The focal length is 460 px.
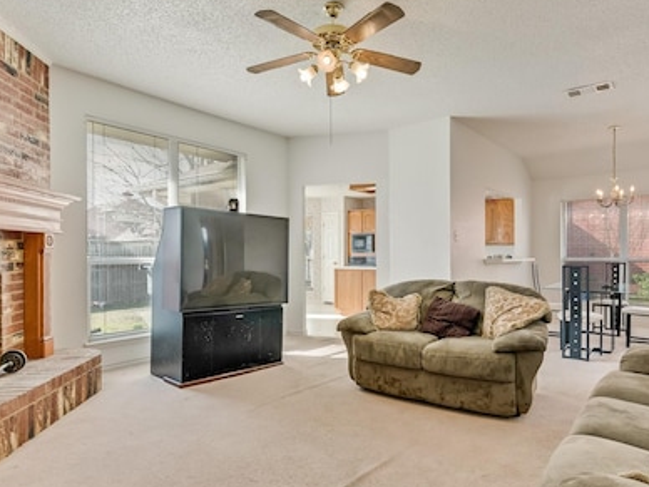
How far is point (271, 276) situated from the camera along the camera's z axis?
15.4 feet

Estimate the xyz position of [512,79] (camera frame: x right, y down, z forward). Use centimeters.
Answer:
(170, -147, 406)

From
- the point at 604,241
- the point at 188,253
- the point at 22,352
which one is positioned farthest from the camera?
the point at 604,241

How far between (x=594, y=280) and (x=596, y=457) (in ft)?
22.7

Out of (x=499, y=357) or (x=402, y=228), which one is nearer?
(x=499, y=357)

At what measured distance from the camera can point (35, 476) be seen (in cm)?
234

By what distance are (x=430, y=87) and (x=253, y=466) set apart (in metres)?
3.57

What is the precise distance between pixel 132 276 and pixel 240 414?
7.26 ft

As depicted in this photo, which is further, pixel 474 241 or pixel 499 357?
pixel 474 241

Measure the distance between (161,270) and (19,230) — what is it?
1.18 meters

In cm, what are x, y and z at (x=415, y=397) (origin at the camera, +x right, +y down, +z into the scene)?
(69, 115, 337)

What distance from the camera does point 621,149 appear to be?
6.35 metres

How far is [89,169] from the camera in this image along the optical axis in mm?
4420

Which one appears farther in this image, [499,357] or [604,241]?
[604,241]

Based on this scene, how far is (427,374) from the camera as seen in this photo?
3292 mm

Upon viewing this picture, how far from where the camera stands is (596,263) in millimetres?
7203

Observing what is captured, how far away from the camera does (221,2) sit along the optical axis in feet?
9.58

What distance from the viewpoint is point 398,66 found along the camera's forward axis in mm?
2815

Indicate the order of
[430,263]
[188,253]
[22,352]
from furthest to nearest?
[430,263], [188,253], [22,352]

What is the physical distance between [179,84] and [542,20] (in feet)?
10.4

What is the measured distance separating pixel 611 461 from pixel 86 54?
4325 millimetres

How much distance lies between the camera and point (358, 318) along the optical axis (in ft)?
12.6

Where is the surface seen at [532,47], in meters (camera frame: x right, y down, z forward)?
(1.59, -1.49, 3.43)
